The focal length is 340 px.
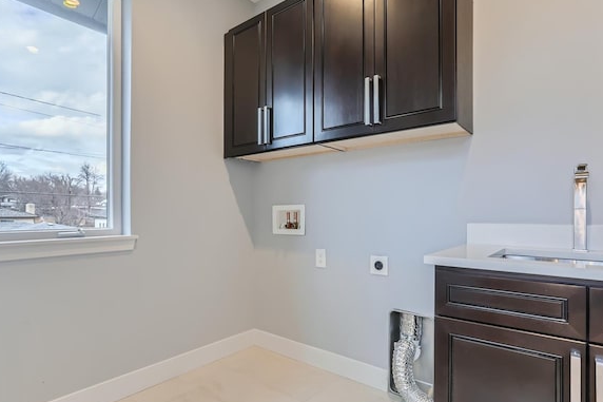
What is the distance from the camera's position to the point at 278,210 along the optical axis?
2.51 m

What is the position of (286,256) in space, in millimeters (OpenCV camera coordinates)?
(-109, 403, 2471)

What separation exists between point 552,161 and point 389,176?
2.50 feet

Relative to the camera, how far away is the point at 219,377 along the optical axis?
2127mm

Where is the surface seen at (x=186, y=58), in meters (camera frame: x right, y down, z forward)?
(-0.75, -0.92, 2.24)

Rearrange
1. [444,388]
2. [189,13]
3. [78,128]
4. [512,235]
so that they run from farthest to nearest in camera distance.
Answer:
[189,13] > [78,128] > [512,235] > [444,388]

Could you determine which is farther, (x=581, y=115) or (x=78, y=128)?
(x=78, y=128)

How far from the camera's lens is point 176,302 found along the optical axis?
7.16 feet

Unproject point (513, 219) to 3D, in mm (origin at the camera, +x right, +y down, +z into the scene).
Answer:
(996, 90, 1595)

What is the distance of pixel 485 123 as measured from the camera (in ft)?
5.51

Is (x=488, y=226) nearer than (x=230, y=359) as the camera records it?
Yes

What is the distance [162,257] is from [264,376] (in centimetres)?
97

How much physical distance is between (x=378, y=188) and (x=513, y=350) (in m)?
1.09

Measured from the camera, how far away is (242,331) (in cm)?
257

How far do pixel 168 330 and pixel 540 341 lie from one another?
1940 millimetres

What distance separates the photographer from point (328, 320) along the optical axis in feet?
7.32

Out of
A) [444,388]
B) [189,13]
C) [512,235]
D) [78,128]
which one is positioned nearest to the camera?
[444,388]

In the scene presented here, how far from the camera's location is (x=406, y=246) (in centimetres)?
190

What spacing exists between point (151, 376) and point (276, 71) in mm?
1972

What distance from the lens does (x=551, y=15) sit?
4.98ft

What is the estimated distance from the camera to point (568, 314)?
1029 millimetres

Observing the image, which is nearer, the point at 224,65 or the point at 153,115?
the point at 153,115

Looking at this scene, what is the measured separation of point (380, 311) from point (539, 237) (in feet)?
2.99
